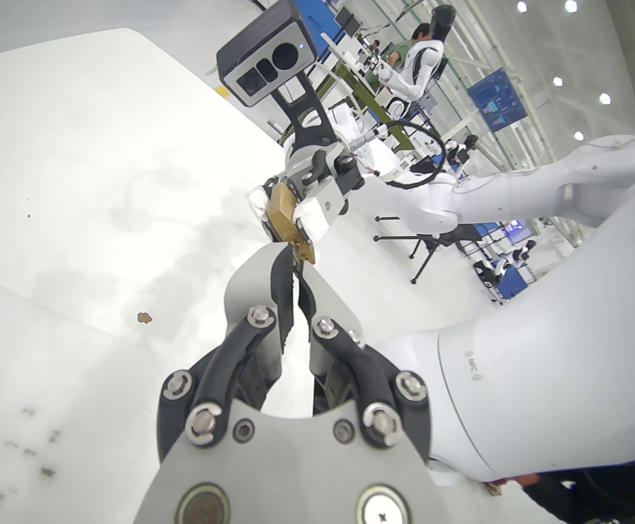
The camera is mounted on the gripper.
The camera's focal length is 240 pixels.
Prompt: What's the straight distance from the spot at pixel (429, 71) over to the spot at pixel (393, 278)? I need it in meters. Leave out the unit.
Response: 1.799

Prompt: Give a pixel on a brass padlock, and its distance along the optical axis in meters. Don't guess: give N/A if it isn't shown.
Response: (278, 211), 0.126 metres

